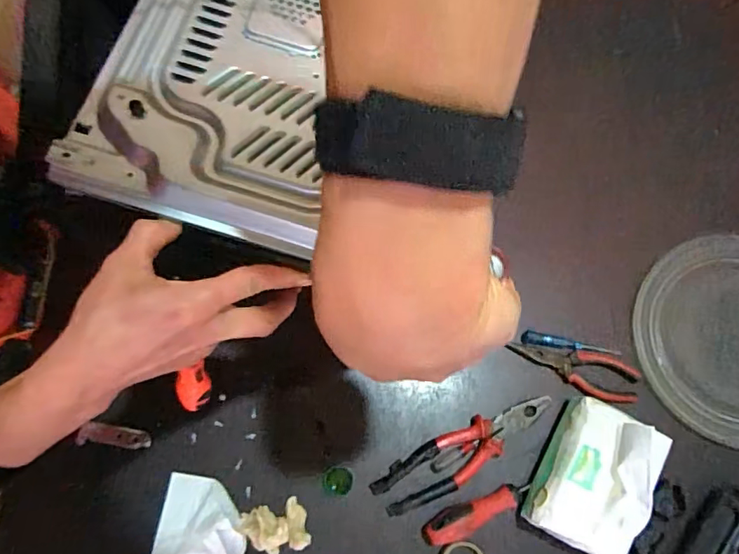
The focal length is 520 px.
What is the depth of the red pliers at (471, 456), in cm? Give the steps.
Edges: (387, 507), (551, 399)
True size parallel to the image plane ≈ 21.2 cm
Size in pixels = √((551 − 387)² + (507 − 399)²) = 196 px
Distance from the camera = focal length × true size / size in pixels = 520 × 21.2 / 196 = 56.2 cm
